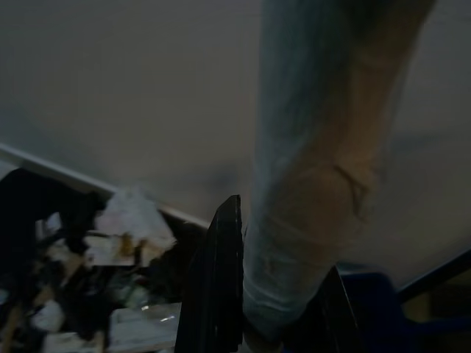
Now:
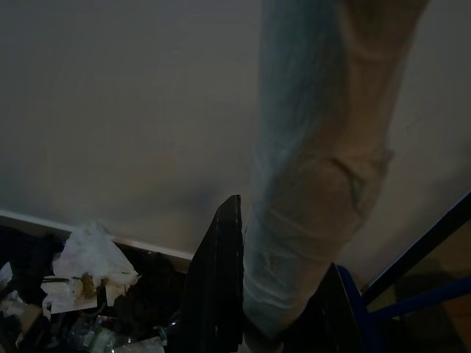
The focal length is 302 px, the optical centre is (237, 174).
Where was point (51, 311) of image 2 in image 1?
[92, 262]
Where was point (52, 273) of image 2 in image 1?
[95, 228]
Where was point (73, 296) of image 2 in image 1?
[112, 252]
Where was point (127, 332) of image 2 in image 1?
[160, 292]
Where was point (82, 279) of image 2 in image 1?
[122, 237]
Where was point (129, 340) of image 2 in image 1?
[161, 300]
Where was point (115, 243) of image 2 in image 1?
[156, 208]
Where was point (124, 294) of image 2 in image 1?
[158, 258]
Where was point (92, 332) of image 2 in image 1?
[128, 288]
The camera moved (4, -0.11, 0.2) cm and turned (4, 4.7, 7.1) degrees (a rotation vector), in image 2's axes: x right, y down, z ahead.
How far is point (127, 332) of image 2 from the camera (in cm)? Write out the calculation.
Same point in image 1: (160, 292)
Lens distortion: small
Without the rotation = (160, 292) rotated by (-4, -4.7, -7.1) degrees = (148, 331)
Parallax in x = 148 - 127 = 21 px
Pixels from centre = 148 - 237 = -89 px
Depth = (focal length · move right - pixels from centre · move ahead) / parallax = (302 · 4 - (-89) · 0.2) / 21 = (1208 - (-17.8)) / 21 = 1225.8 / 21 = 58.4 cm
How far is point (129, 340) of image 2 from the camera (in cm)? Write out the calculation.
Same point in image 1: (161, 300)
Lens distortion: small
Without the rotation = (161, 300) rotated by (-4, -4.7, -7.1) degrees = (150, 339)
Parallax in x = 150 - 129 = 21 px
Pixels from centre = 150 - 237 = -87 px
Depth = (focal length · move right - pixels from centre · move ahead) / parallax = (302 · 4 - (-87) · 0.2) / 21 = (1208 - (-17.4)) / 21 = 1225.4 / 21 = 58.4 cm
